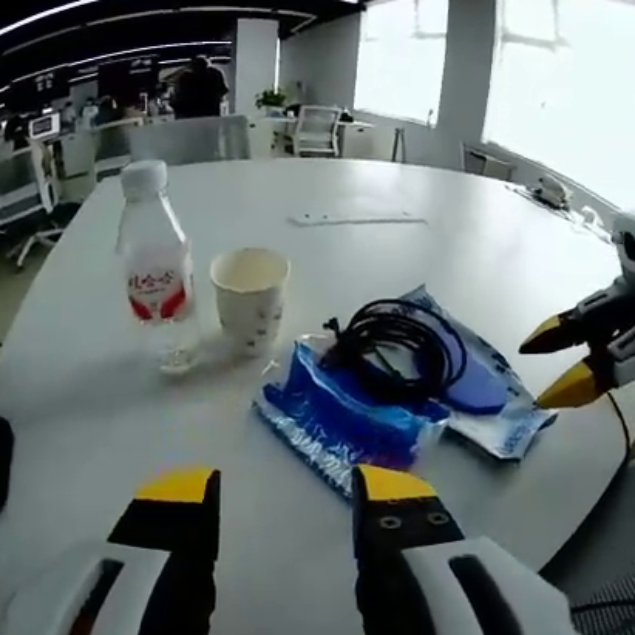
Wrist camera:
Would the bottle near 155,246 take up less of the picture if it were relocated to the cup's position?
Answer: yes
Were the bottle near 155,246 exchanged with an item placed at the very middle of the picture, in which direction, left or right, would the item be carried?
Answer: left
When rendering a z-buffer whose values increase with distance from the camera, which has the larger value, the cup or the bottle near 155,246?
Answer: the cup
